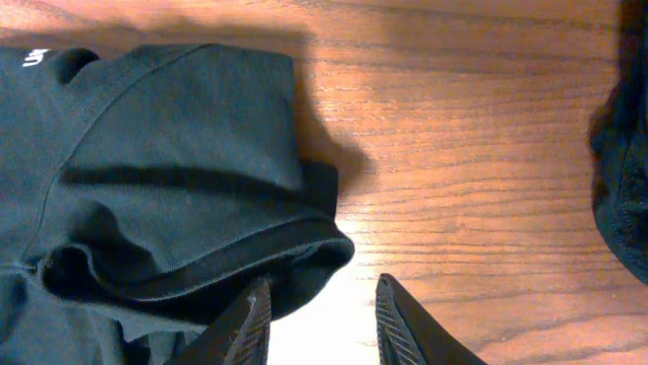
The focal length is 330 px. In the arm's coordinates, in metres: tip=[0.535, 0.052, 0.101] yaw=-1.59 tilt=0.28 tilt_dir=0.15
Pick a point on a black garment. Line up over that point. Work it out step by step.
Black garment: at (167, 204)
Going straight down, the gripper lands at: (326, 242)
Error right in the picture ≈ -0.074 m
Error up in the picture ≈ 0.016 m
Picture right, in the arm's axes = (cos(yaw), sin(yaw)) = (cos(-1.59), sin(-1.59)) = (-0.019, -1.000)
Picture up, in the arm's axes = (-sin(yaw), cos(yaw)) = (1.000, -0.019)
Move = error right · picture right + error up · picture up = -0.074 · (-0.019, -1.000) + 0.016 · (1.000, -0.019) = (0.017, 0.074) m
New position = tip + move = (0.535, 0.052) + (0.017, 0.074) = (0.552, 0.126) m
Distance to move = √(0.017² + 0.074²) = 0.076 m
Lined up already (within 0.02 m)? 0.076 ≥ 0.02, so no
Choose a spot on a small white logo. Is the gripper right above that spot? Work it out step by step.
Small white logo: at (34, 57)
Going straight down, the gripper lands at: (326, 242)
Error right in the picture ≈ -0.156 m
Error up in the picture ≈ 0.087 m
Picture right, in the arm's axes = (cos(yaw), sin(yaw)) = (cos(-1.59), sin(-1.59)) = (-0.019, -1.000)
Picture up, in the arm's axes = (-sin(yaw), cos(yaw)) = (1.000, -0.019)
Move = error right · picture right + error up · picture up = -0.156 · (-0.019, -1.000) + 0.087 · (1.000, -0.019) = (0.090, 0.154) m
New position = tip + move = (0.535, 0.052) + (0.090, 0.154) = (0.625, 0.206) m
Distance to move = √(0.090² + 0.154²) = 0.178 m
Lined up (within 0.02 m)? 0.178 ≥ 0.02, so no
